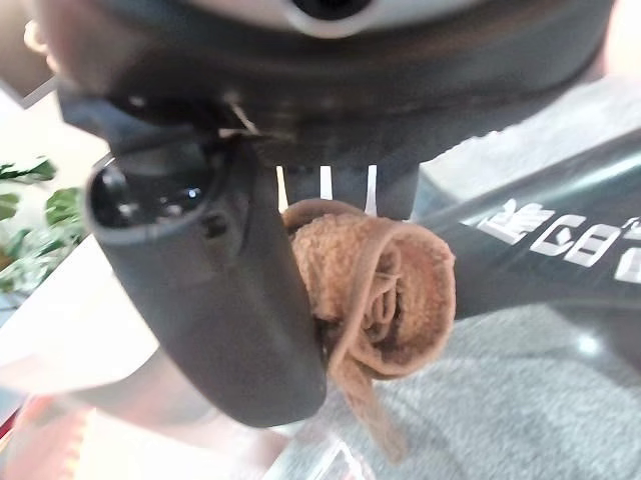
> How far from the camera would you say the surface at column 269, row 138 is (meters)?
0.062 m
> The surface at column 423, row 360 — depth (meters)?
0.094 m
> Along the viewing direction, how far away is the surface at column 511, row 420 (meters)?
0.120 m
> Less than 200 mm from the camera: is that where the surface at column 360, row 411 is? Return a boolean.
True
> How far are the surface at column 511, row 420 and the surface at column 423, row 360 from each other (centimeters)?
6.0 cm
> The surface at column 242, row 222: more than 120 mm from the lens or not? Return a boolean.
False
